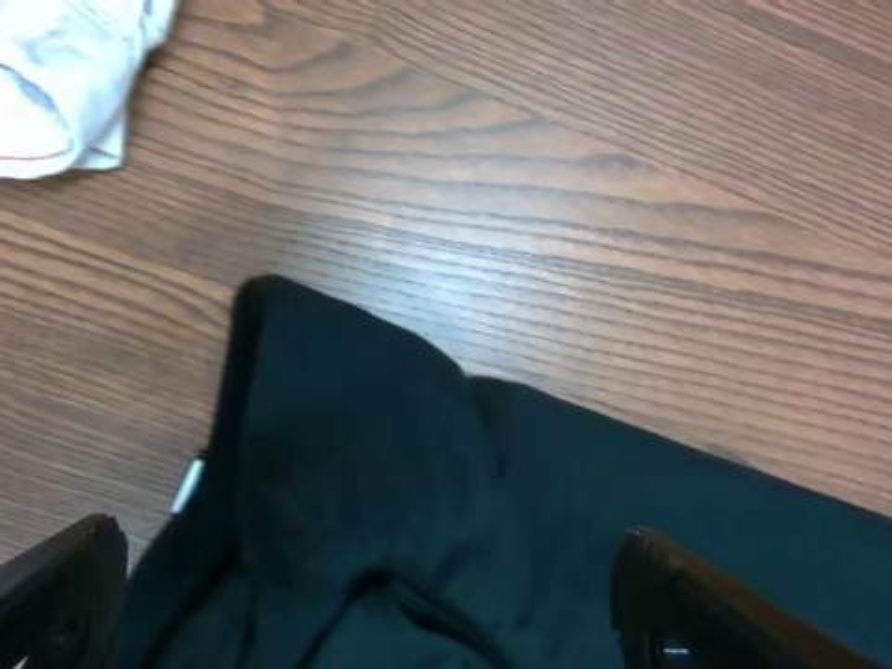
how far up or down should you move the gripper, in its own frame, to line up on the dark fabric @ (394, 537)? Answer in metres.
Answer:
down 0.13m
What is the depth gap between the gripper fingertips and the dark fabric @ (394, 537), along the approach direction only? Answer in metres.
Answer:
0.14m
